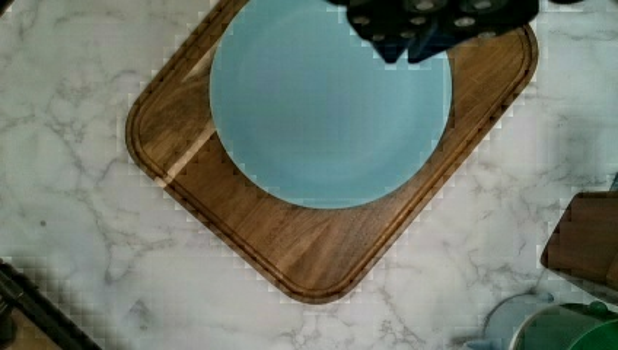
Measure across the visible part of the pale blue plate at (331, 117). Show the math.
Actual size ≈ 24.5 cm
Edge pixels: (215, 60), (428, 156)
Apparent size = √((428 - 215)² + (156 - 60)²) = 234 px
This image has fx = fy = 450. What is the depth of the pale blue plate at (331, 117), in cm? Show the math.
Distance from the camera = focal length · actual size / apparent size = 450 · 24.5 / 234 = 47.1 cm
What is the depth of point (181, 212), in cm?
49.5
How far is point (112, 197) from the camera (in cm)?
50.1
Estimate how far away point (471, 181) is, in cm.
48.9
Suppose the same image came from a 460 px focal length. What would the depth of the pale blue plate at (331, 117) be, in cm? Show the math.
Distance from the camera = focal length · actual size / apparent size = 460 · 24.5 / 234 = 48.2 cm
